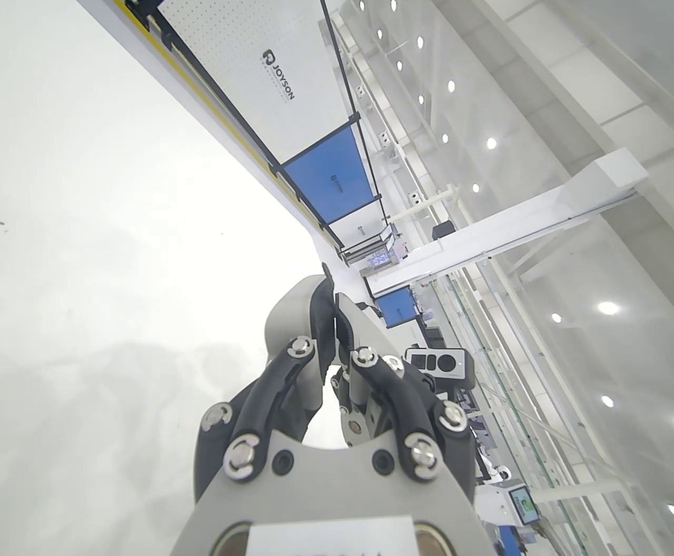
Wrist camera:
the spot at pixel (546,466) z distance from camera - 4.03 m
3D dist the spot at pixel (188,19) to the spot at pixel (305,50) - 0.59 m
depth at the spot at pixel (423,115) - 4.49 m
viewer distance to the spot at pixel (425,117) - 4.47 m
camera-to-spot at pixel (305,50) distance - 1.36 m
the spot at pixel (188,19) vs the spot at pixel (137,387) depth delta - 1.00 m
